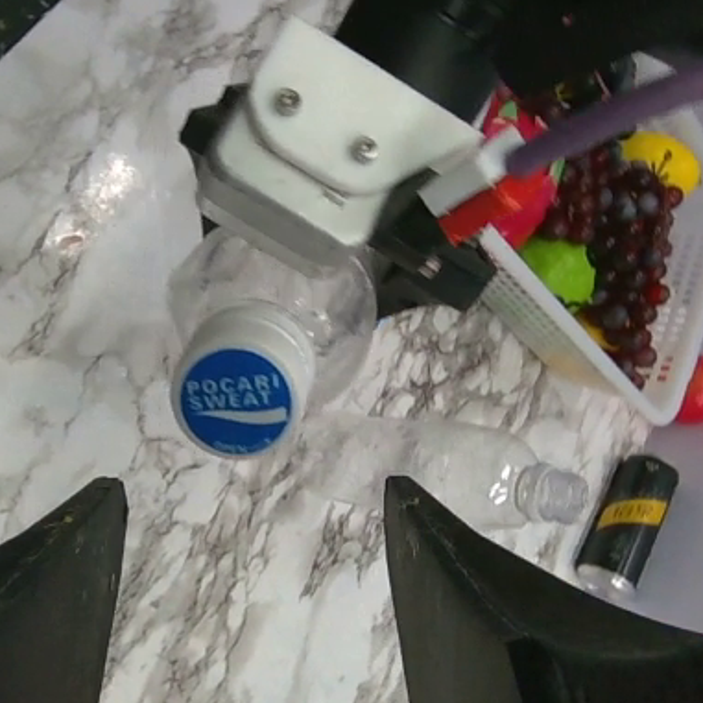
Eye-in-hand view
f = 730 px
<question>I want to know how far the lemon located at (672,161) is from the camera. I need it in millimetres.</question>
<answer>Approximately 617 mm</answer>
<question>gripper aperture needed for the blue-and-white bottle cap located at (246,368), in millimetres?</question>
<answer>Approximately 27 mm</answer>
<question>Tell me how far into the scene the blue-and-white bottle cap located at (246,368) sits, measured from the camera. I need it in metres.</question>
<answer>Approximately 0.152 m</answer>
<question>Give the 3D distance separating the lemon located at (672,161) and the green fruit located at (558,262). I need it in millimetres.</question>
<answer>Approximately 161 mm</answer>
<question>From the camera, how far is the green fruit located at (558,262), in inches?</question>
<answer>Approximately 22.4 in</answer>
